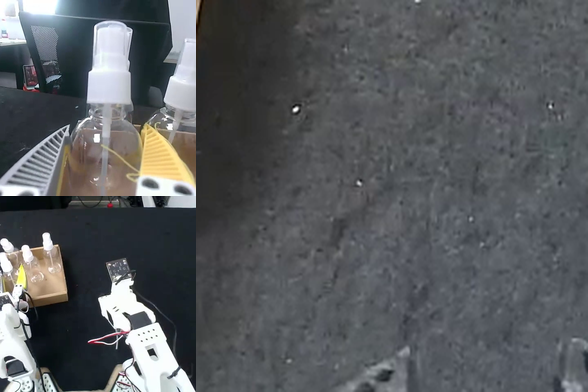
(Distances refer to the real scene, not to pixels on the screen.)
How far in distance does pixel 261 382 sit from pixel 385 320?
0.035 meters

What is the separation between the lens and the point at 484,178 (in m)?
0.216

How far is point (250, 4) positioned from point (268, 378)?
0.107 metres

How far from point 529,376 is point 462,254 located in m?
0.036

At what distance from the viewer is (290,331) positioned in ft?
0.690

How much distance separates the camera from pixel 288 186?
22.4 cm

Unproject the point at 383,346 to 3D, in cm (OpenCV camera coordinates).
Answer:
(-0.2, 3.8, 20.5)

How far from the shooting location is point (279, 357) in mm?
209

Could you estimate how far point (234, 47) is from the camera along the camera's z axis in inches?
9.48

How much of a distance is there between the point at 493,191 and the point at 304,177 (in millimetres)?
51

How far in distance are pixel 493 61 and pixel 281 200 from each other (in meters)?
0.069

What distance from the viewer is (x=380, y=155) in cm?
22.3

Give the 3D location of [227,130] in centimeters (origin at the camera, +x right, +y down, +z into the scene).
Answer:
(-4.4, -1.8, 23.2)

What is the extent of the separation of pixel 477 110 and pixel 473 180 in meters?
0.020

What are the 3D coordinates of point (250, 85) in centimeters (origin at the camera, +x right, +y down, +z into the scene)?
(-3.9, -3.0, 23.6)

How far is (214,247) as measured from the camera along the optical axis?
0.727 ft

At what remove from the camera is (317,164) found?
0.225m

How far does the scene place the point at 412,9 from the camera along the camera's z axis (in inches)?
9.29
